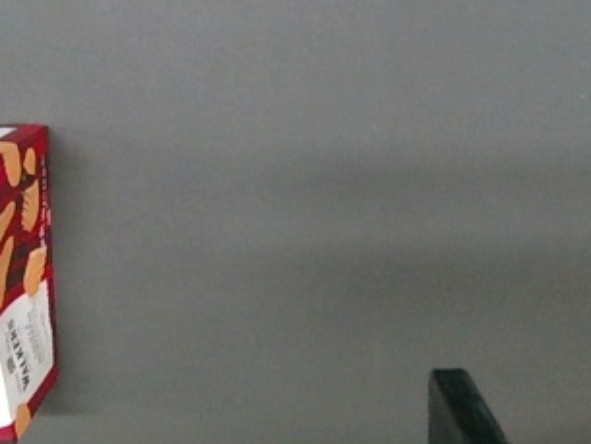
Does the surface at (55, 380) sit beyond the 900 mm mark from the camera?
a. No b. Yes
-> a
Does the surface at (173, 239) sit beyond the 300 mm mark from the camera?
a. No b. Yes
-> b
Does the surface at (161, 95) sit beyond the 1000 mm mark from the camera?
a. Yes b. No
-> b
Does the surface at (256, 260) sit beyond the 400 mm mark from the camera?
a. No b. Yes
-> b
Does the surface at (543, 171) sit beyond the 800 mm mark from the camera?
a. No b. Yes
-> a
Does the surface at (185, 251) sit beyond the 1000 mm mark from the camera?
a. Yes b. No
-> b
